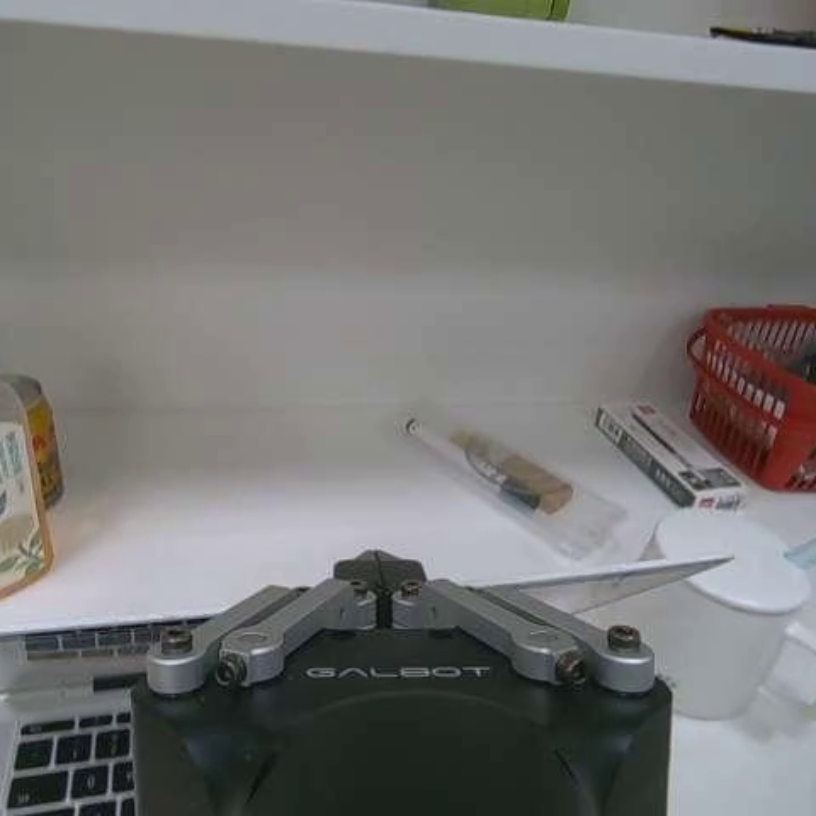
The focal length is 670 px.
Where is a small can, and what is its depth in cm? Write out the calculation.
Location: (51, 458)
Endpoints: (21, 376), (61, 496)
Size in the image = sqrt((61 - 21)^2 + (496 - 376)^2) = 126 px
Physical size ≈ 9.4 cm
Distance from the camera = focal length * physical size / size in the image = 670 * 9.4 / 126 = 50.0 cm
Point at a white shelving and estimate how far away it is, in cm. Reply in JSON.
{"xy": [311, 24], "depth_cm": 27.1}
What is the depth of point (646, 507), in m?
0.562
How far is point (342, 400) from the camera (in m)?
0.656
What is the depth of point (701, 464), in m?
0.585
